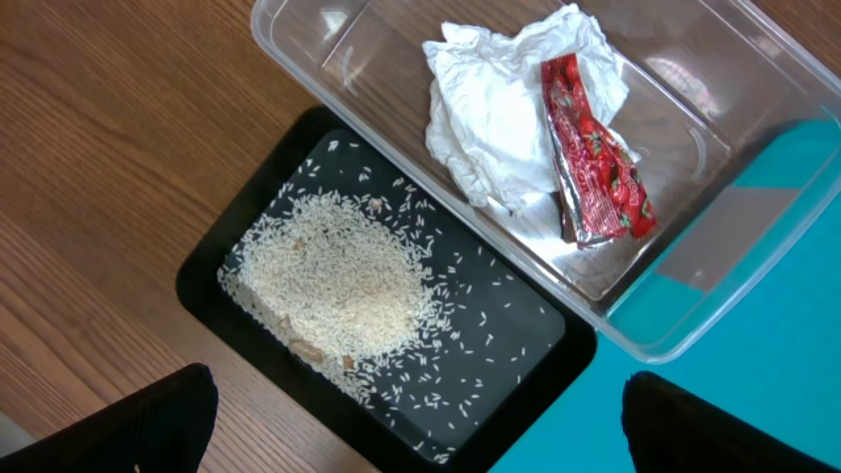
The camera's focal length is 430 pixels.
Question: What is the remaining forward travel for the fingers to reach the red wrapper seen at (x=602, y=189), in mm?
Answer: Along the gripper's pointing direction, the red wrapper seen at (x=602, y=189) lies ahead of the fingertips by 203 mm.

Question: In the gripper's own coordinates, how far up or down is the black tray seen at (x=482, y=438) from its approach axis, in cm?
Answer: In the tool frame, the vertical correction needed to align with the black tray seen at (x=482, y=438) is 22.7 cm down.

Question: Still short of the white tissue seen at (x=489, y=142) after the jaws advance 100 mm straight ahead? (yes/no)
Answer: yes

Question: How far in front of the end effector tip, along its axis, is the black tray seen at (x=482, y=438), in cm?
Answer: The forward distance from the fingertips along the tool axis to the black tray seen at (x=482, y=438) is 16.9 cm.

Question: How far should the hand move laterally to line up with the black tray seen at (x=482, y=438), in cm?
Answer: The lateral shift required before the jaws line up with the black tray seen at (x=482, y=438) is 5.0 cm to the right.

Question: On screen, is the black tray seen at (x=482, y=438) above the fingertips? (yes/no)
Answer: No.

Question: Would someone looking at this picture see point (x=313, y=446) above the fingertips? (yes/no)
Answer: No.

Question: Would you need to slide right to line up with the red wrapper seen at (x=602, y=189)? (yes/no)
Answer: yes

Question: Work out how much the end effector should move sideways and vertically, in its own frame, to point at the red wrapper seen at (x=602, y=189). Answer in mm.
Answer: To line the gripper up with the red wrapper seen at (x=602, y=189) in its own frame, it should move 122 mm to the right and 26 mm down.

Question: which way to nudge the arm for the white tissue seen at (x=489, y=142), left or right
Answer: With the gripper as reference, the white tissue seen at (x=489, y=142) sits to the right.

